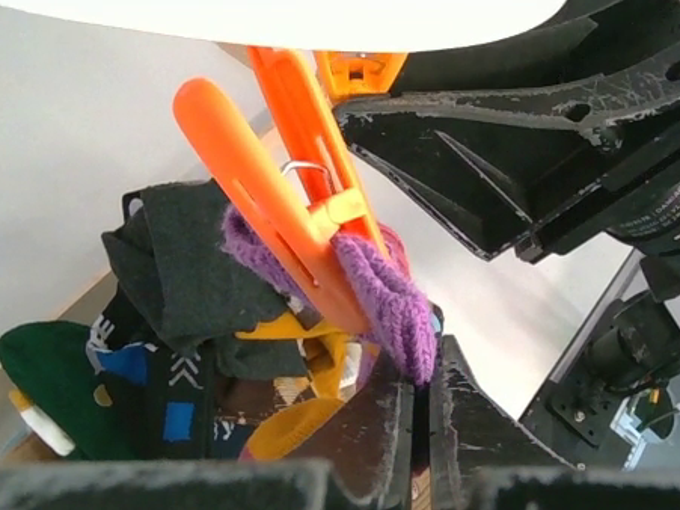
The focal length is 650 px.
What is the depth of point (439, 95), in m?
0.208
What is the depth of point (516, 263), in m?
0.786
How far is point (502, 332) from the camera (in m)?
0.723
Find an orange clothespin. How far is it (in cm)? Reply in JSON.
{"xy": [297, 227], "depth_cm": 12.2}
